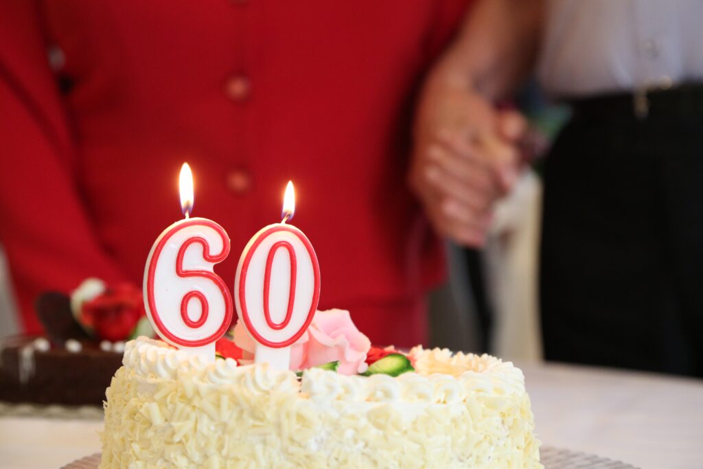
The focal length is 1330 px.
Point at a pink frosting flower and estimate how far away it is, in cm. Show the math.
Position in the image: (320, 343)
Edge pixels: (234, 340), (371, 345)
Size in pixels = √((371 − 234)² + (345 − 340)²) = 137 px
Physical size ≈ 6.0 cm
Distance = focal length × physical size / size in pixels = 1330 × 6.0 / 137 = 58.2 cm
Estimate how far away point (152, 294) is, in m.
0.558
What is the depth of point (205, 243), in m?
0.563
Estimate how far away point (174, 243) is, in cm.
55.9
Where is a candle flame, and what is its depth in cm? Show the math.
Position in the image: (186, 189)
Edge pixels: (185, 163), (187, 217)
Size in pixels = √((187 − 185)² + (217 − 163)²) = 54 px
Physical size ≈ 2.3 cm
Distance = focal length × physical size / size in pixels = 1330 × 2.3 / 54 = 56.6 cm
